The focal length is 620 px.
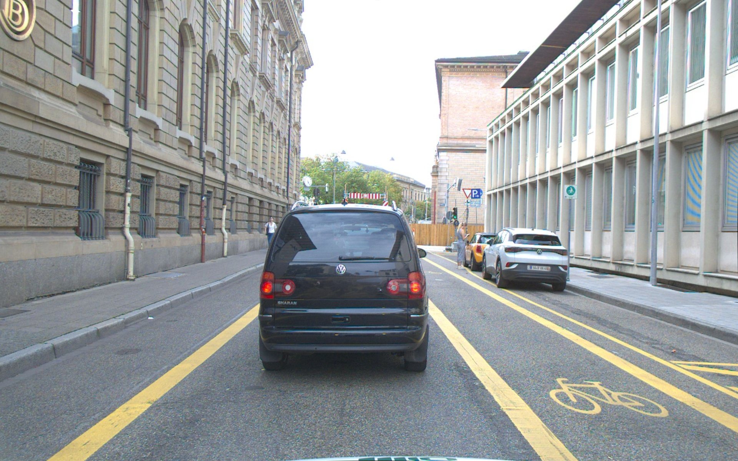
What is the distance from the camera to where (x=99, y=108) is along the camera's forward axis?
44.8 ft

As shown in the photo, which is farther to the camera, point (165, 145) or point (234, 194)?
point (234, 194)

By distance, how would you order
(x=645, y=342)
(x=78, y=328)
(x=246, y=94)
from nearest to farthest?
1. (x=78, y=328)
2. (x=645, y=342)
3. (x=246, y=94)

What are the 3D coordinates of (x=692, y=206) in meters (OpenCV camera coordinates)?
(8.78, -0.53, 17.17)

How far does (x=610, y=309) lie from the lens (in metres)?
13.1

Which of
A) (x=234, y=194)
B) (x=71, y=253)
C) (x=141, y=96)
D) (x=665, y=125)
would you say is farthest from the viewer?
(x=234, y=194)

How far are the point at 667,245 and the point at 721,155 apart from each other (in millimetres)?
3027

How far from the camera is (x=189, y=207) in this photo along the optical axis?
20.9 metres

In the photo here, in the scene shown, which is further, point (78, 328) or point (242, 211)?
point (242, 211)

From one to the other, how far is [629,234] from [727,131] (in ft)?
20.0

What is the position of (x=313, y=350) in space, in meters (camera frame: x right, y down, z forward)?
(-0.58, 1.11, 5.82)

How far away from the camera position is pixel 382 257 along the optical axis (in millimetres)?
5876

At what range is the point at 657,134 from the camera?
17781 millimetres

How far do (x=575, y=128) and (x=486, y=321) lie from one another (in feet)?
61.8

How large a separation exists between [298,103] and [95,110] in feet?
128

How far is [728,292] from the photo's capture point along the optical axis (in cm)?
1496

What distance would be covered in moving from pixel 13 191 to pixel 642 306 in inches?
474

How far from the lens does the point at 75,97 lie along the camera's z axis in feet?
40.2

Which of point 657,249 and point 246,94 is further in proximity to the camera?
point 246,94

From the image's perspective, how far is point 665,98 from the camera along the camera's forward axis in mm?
18719

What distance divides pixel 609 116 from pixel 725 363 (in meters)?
16.9

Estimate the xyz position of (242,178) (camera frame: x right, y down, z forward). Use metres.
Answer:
(-6.40, -2.22, 29.89)

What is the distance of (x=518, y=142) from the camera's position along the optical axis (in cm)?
3704
